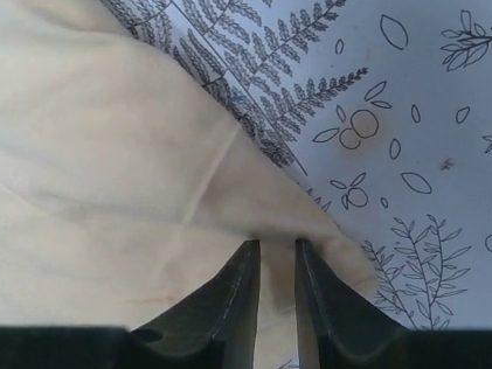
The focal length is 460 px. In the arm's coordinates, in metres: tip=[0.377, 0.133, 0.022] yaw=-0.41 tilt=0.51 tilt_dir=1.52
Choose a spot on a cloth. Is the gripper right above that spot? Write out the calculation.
Cloth: pixel (84, 188)
Where the gripper would land: (280, 241)
Offset right in the image ≈ -0.064 m
Offset up in the image ≈ 0.018 m
Image right, in the arm's axes = (cos(yaw), sin(yaw)) = (cos(-0.41), sin(-0.41)) = (0.917, -0.399)
Image up, in the arm's axes = (-sin(yaw), cos(yaw)) = (0.399, 0.917)
Move = offset right × image right + offset up × image up = -0.064 × (0.917, -0.399) + 0.018 × (0.399, 0.917) = (-0.052, 0.042) m
Target = tip + move = (0.377, 0.133) + (-0.052, 0.042) = (0.325, 0.175) m
Length of the move = √((-0.052)² + 0.042²) = 0.067 m
Lined up (within 0.02 m)? 0.067 ≥ 0.02, so no
